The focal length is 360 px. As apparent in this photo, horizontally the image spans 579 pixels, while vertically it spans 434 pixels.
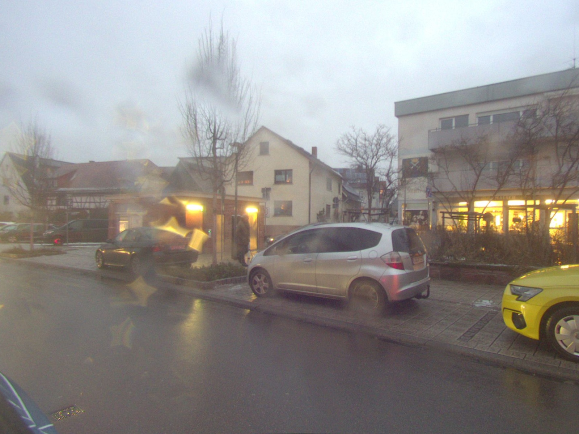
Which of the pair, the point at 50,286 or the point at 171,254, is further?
the point at 171,254

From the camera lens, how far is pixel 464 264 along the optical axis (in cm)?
862

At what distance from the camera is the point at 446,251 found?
11.6 metres

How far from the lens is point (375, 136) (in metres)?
11.9

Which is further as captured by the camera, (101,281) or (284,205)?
(284,205)

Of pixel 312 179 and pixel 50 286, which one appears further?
pixel 312 179

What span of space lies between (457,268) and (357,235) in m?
3.12

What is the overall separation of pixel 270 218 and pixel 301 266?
986 inches

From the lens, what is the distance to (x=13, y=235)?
96.1ft

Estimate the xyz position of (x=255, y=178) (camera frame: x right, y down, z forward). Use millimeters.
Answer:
(-2992, -3332, 32436)

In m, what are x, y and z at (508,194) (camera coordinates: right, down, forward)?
(13.20, -1.32, 21.26)

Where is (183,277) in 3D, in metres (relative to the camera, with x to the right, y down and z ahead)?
(-2.70, 1.52, 9.35)

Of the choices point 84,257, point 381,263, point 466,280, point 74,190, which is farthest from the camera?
point 74,190

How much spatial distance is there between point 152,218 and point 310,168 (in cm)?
1578

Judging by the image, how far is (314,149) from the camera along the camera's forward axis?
42693mm

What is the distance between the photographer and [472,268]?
8.50m

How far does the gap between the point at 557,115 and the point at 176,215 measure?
14.7 meters

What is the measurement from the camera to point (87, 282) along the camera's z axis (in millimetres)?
10273

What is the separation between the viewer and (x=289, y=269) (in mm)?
6914

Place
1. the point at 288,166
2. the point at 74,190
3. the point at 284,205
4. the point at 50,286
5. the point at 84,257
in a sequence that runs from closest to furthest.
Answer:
1. the point at 50,286
2. the point at 84,257
3. the point at 288,166
4. the point at 284,205
5. the point at 74,190

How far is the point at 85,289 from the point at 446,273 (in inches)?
348

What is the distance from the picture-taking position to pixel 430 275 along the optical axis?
623 centimetres

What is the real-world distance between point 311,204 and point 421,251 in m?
24.9
